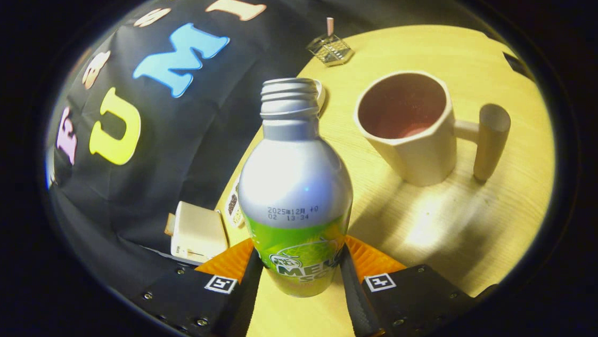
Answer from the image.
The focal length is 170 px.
(1) how far is the cup at pixel [410, 124] from the bottle at pixel [296, 193] in real life
Report lengths in cm. A rough figure will do. Just the number.
Solution: 19
(2) how far is pixel [326, 147] from the pale block at pixel [198, 232] in real life
Report lengths in cm. A rough figure will do. Just the number.
Solution: 45
(3) how far is pixel [296, 181] from pixel [236, 292] in real life
Report lengths in cm. A rough figure will do. Just the number.
Solution: 7
